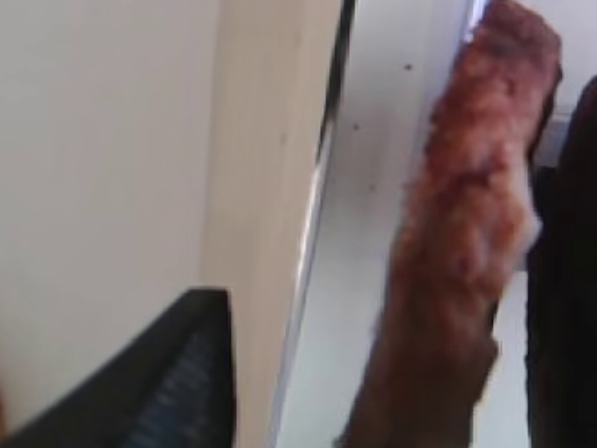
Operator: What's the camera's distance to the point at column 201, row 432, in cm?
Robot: It's 10.8 cm away.
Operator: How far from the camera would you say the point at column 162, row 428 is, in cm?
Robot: Close to 9.4 cm.
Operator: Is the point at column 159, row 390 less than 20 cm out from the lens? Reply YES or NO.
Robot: YES
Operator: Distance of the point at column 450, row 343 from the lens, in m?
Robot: It's about 0.102 m away.
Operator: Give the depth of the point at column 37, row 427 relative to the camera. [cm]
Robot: The depth is 8.9 cm.
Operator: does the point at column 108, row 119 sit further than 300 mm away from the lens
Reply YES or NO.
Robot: NO
